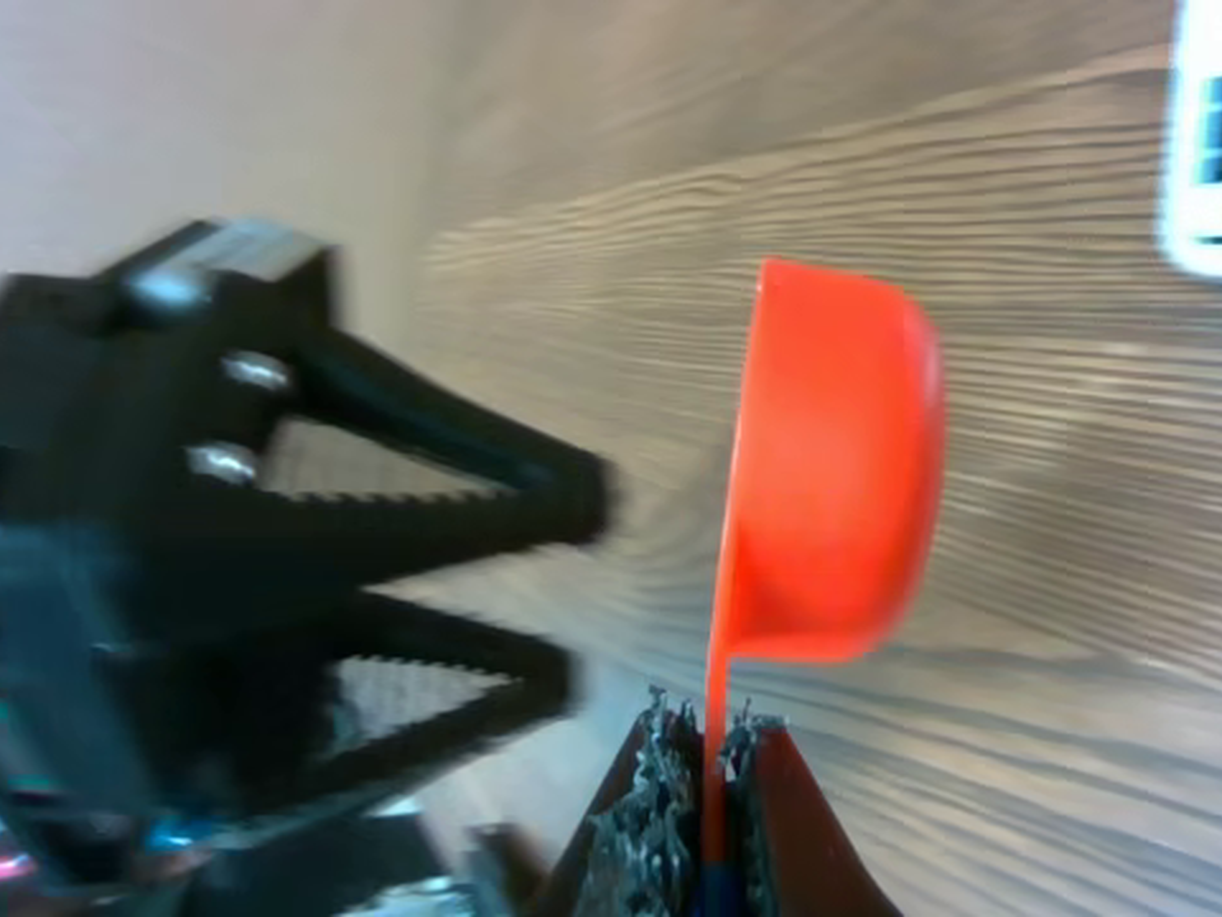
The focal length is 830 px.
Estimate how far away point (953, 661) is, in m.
0.245
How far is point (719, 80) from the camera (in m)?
0.403
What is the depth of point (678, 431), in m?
0.381
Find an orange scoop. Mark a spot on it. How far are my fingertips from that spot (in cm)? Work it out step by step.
Where the fingertips would meet: pixel (732, 758), depth ≈ 9.5 cm
Orange scoop: pixel (838, 424), depth ≈ 9.1 cm
Ahead = object depth - fingertip depth = 9.1 - 9.5 = -0.4 cm
Right of the fingertips ≈ 1.2 cm
Down from the fingertips ≈ -3.8 cm
Straight-line distance = √(ahead² + right² + down²) = √((-0.4)² + 1.2² + (-3.8)²) = 4.0 cm
